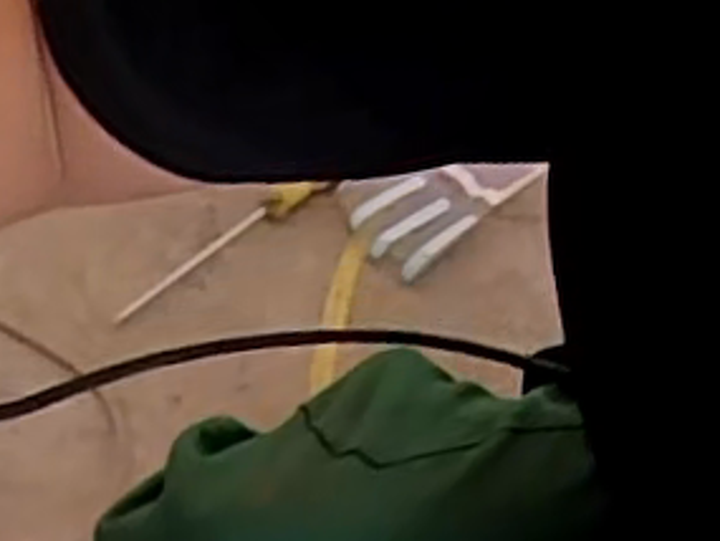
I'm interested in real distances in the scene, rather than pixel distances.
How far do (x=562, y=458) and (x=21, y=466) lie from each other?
19.77 inches

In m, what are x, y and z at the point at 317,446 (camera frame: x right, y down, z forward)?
(-0.014, 0.058, 0.462)

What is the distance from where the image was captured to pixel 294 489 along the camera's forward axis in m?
0.437

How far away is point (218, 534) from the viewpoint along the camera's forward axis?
0.422m

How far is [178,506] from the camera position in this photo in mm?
438

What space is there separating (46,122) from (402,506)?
0.552 feet

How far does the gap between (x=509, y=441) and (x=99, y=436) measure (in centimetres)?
47.9

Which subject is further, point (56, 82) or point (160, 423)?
point (160, 423)

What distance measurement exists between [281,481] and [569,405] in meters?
0.143

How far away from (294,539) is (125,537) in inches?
2.35

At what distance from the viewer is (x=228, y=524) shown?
424 millimetres

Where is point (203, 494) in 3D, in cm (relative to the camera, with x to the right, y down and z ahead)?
(-4.9, 7.0, 44.1)

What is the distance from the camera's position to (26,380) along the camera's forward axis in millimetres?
957

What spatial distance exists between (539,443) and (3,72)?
241mm

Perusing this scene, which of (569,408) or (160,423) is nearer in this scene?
(569,408)

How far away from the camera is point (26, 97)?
1.139ft

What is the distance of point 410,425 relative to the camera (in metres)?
0.485

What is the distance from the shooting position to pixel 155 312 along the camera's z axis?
0.976 meters

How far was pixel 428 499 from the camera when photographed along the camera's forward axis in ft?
1.471

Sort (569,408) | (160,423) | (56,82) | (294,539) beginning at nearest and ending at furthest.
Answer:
(56,82) → (294,539) → (569,408) → (160,423)

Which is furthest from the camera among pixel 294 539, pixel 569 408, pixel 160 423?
pixel 160 423

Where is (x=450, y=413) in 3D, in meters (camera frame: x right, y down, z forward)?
(0.033, 0.051, 0.504)
